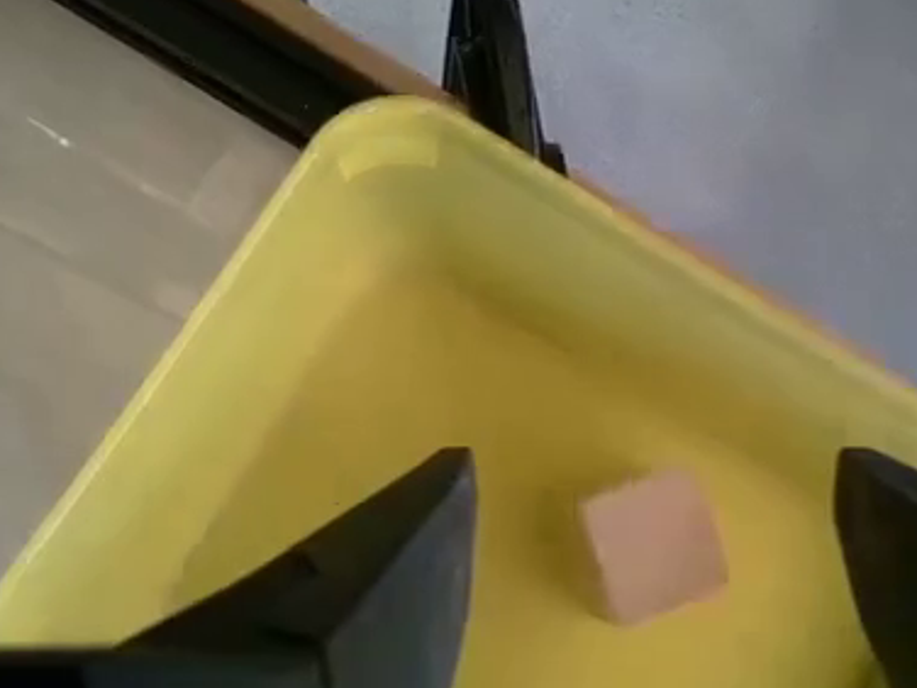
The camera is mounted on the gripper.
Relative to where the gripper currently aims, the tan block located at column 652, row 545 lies 0.008 m right and 0.045 m down.
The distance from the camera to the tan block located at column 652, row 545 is 0.177 m.
